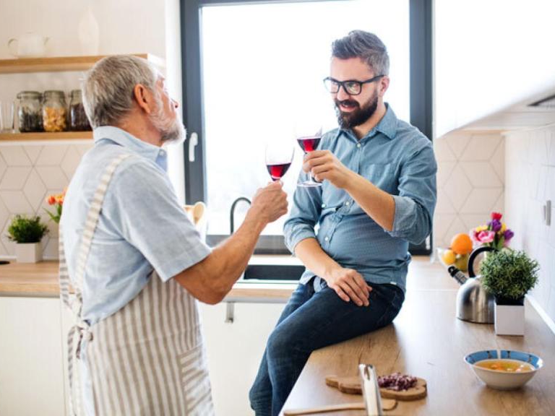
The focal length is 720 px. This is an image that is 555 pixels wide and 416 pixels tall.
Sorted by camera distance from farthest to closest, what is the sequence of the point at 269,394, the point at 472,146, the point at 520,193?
the point at 472,146 > the point at 520,193 > the point at 269,394

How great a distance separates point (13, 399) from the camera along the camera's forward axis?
9.71ft

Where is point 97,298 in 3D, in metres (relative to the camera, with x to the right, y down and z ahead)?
(-0.39, 0.20, 1.58)

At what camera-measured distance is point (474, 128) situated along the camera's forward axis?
1986 mm

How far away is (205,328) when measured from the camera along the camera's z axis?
2866mm

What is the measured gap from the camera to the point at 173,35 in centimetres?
339

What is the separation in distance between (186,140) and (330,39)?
2.75 feet

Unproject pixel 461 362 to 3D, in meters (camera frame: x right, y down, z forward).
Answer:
(0.42, 0.35, 1.62)

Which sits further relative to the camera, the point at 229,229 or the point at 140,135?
the point at 229,229

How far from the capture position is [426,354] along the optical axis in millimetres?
1686

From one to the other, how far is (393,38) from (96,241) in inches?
84.9

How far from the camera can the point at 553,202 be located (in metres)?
2.03

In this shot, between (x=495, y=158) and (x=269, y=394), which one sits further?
(x=495, y=158)

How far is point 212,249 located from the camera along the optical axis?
5.33 feet

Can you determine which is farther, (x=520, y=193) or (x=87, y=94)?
(x=520, y=193)

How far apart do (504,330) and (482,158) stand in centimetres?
140

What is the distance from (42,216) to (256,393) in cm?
204

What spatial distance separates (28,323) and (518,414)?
7.08 feet

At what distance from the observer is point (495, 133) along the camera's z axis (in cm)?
309

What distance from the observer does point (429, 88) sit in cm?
327

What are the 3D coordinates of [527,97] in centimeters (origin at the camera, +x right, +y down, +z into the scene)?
(31, -14, 89)

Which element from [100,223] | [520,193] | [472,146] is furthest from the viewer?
[472,146]

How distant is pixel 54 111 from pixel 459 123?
206 cm
